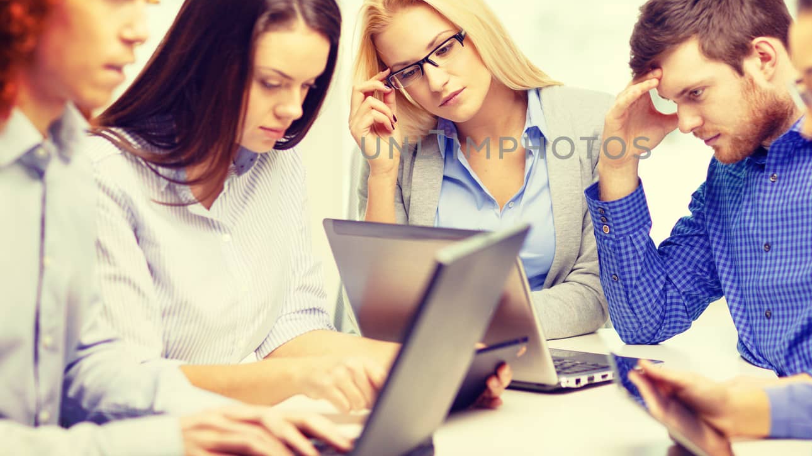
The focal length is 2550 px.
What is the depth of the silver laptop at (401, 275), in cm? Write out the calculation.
Endpoints: (337, 267), (606, 356)
True size ≈ 32.7 cm
Size in pixels = √((606 − 337)² + (356 − 267)²) = 283 px
Distance from the camera = focal length × true size / size in pixels = 2550 × 32.7 / 283 = 294.6 cm
